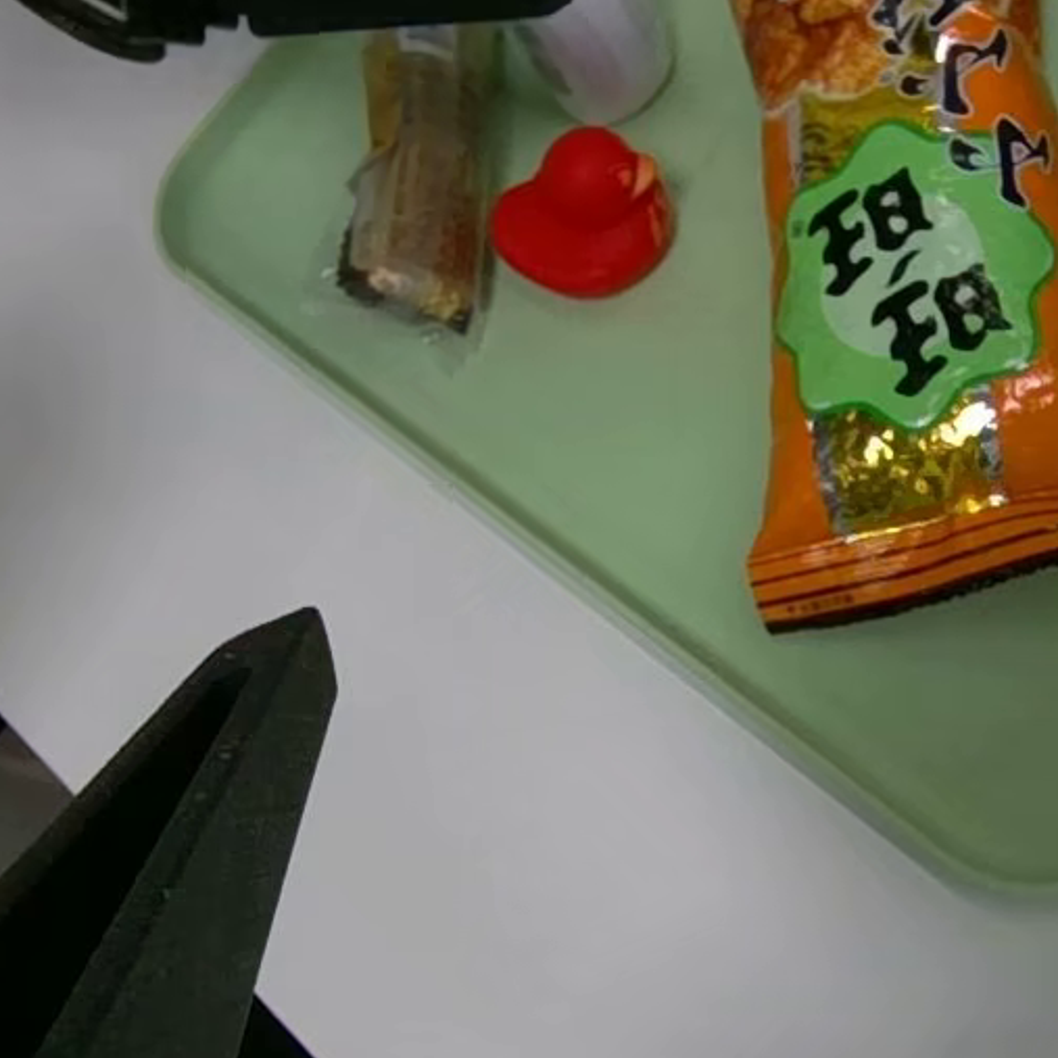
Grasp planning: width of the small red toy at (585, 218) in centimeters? 4.7 centimetres
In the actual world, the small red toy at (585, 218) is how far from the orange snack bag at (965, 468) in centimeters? 13.4 centimetres
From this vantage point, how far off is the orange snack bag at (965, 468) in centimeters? 31.8 centimetres
